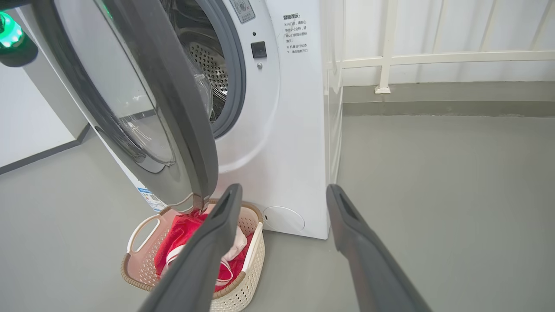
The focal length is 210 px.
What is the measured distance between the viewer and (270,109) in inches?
13.67

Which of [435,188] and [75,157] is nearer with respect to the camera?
[435,188]

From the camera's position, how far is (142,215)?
0.690 metres

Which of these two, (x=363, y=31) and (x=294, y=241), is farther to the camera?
(x=363, y=31)

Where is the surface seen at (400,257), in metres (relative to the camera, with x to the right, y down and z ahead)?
(0.259, 0.215, 0.442)

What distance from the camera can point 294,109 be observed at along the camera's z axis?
12.55 inches

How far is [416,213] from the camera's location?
52.4 cm

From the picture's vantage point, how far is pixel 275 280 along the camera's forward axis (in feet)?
1.475

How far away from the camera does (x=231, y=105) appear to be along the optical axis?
0.364 metres

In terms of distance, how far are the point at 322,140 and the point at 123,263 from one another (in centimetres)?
45.1

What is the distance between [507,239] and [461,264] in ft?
0.422

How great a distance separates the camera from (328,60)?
12.09 inches

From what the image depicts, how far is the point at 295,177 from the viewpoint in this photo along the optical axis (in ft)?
1.307

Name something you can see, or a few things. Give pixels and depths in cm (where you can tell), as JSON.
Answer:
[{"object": "washing machine door", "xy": [182, 108]}, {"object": "basket", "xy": [243, 277], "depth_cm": 34.6}, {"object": "white railing", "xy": [434, 56], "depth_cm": 85.1}]

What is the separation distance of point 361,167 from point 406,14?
25.84 inches

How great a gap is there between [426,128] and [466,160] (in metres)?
0.210

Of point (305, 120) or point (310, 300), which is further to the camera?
point (310, 300)

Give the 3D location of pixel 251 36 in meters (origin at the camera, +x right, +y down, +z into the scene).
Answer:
(-0.037, -0.165, 0.293)
